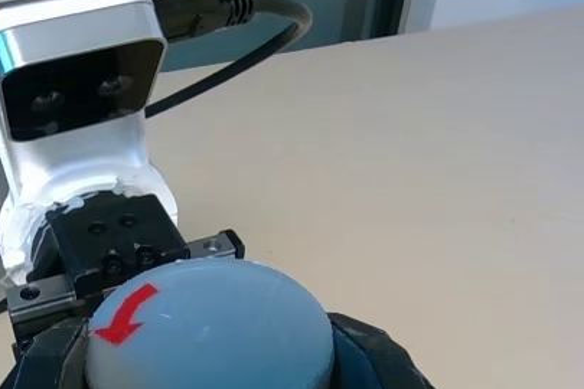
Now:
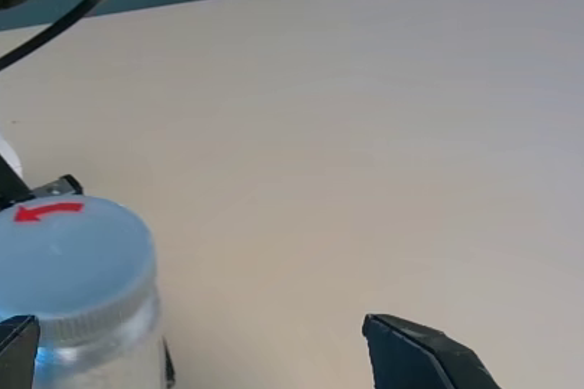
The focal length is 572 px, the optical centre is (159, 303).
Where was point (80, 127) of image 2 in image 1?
[208, 169]
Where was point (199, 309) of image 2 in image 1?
hidden
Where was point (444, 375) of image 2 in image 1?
on the gripper
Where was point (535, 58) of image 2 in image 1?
out of view
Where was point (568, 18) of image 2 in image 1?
out of view
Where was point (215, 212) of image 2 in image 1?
[349, 263]
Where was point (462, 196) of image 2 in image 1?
out of view
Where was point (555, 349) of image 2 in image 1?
out of view
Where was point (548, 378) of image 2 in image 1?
out of view
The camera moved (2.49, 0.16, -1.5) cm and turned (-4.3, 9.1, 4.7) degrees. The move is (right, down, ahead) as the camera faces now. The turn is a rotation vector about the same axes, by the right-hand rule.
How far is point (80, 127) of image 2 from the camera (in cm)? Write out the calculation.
In image 1: (208, 169)
Lens distortion: small
With the camera's turn undone = (208, 169) rotated by (4.3, -9.1, -4.7) degrees = (104, 123)
Shift in x = 104 - 80 = 24 px
Pixels from centre = 104 - 159 = -55 px
Depth = (focal length * move right - pixels from centre * move ahead) / shift = (572 * 2.49 - (-55) * (-1.5)) / 24 = (1424.28 - 82.5) / 24 = 1341.78 / 24 = 55.9 cm
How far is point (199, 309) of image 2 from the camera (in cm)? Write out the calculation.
In image 1: hidden, so can't triangulate
Estimated depth ~ 38.1 cm
